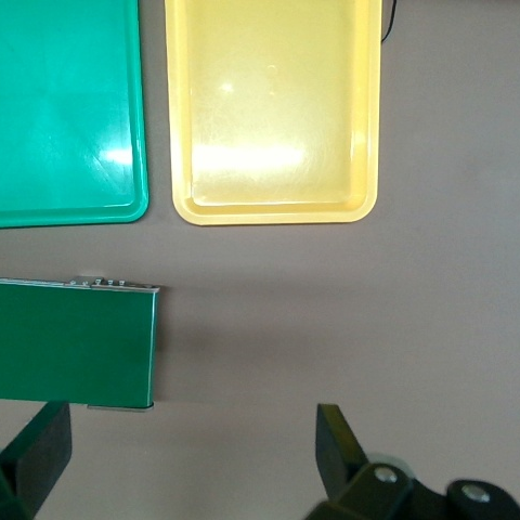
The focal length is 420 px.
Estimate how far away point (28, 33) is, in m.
0.53
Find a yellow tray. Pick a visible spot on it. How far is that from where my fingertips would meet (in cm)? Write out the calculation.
Where the fingertips would meet: pixel (197, 414), depth ≈ 16.4 cm
Yellow tray: pixel (270, 109), depth ≈ 54.9 cm
Ahead = object depth − fingertip depth = 54.9 − 16.4 = 38.5 cm
Right of the fingertips ≈ 7.0 cm
Down from the fingertips ≈ -25.9 cm
Straight-line distance = √(ahead² + right² + down²) = √(38.5² + 7.0² + (-25.9)²) = 46.9 cm
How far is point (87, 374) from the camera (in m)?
0.52
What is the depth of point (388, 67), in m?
0.55
